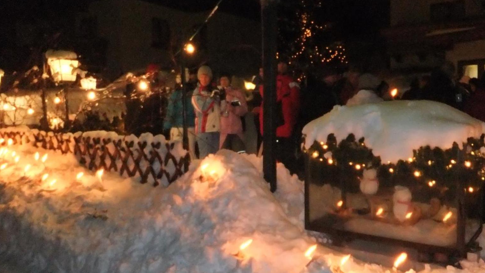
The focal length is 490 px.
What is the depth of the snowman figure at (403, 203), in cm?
520.3
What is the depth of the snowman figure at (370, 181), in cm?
529.7
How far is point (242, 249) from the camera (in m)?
5.008
